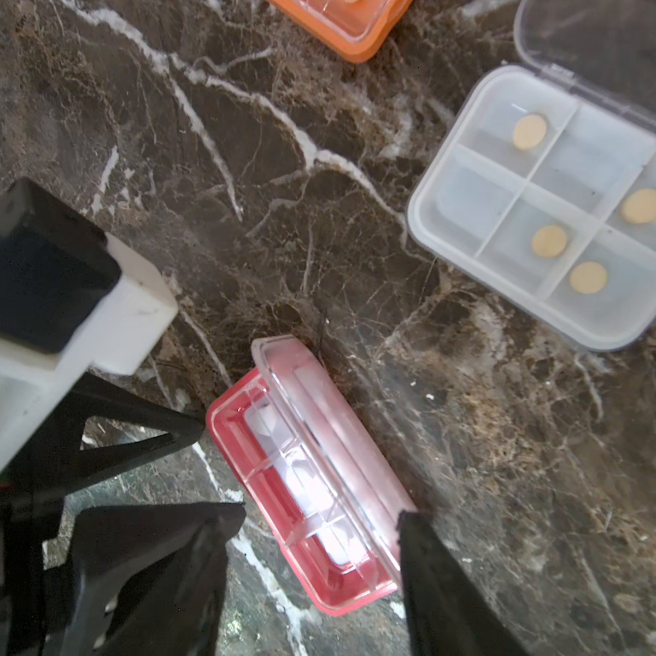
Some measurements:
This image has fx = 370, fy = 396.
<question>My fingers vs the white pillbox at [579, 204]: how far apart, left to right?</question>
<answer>About 9.4 centimetres to the right.</answer>
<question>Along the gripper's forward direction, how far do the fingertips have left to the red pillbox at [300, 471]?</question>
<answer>Approx. 7.9 centimetres.</answer>
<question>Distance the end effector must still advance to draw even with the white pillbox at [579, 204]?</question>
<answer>About 7.4 centimetres along the axis.</answer>
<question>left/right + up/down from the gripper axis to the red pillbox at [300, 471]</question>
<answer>It's 0.7 centimetres to the left and 6.3 centimetres down in the gripper's frame.</answer>
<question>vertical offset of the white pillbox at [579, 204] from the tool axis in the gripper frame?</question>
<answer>Move 6.5 centimetres up.</answer>
